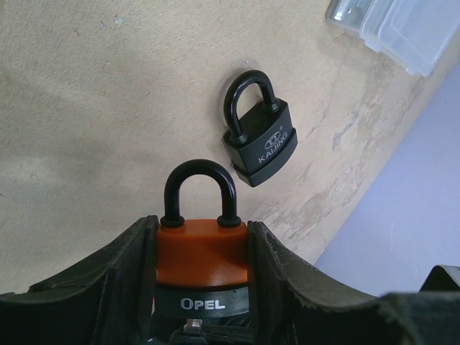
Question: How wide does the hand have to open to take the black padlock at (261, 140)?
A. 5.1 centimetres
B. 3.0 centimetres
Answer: A

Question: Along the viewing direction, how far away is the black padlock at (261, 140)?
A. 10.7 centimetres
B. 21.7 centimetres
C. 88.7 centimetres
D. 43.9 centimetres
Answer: B

